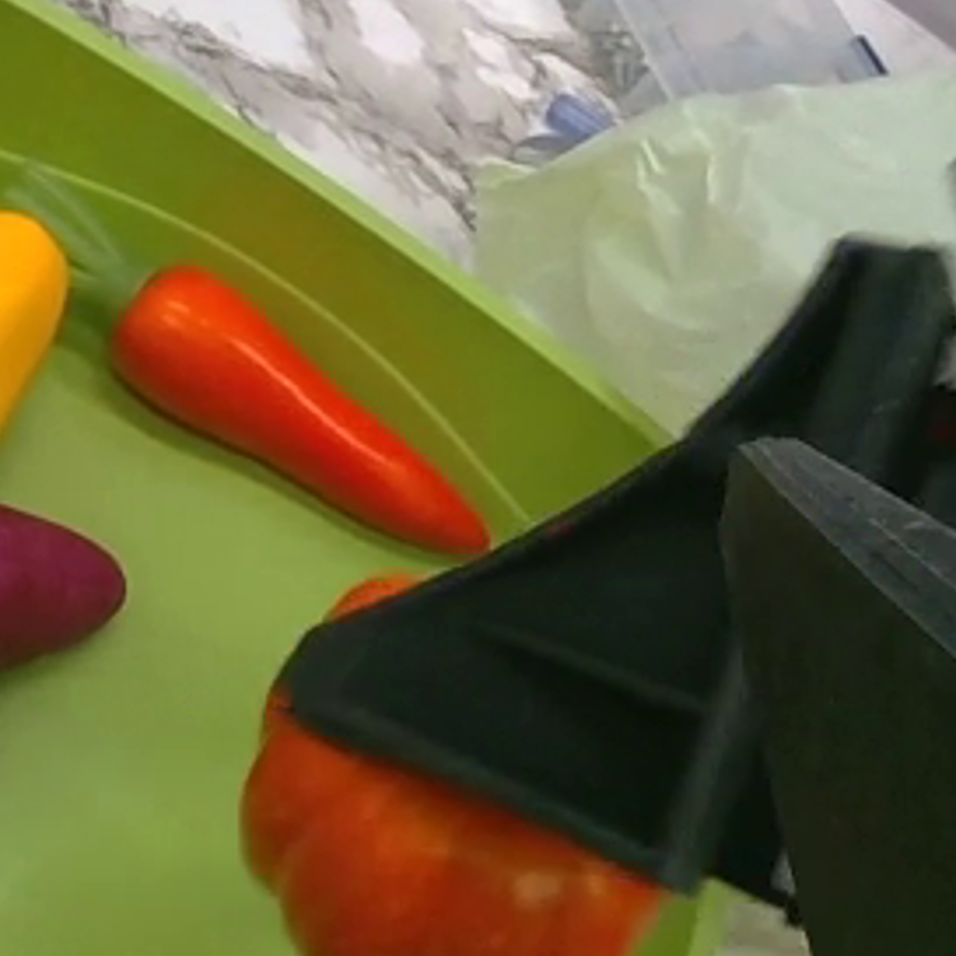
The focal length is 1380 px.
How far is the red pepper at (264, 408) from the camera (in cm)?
45.1
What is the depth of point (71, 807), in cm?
36.9
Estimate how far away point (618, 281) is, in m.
0.422
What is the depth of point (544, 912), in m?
0.221
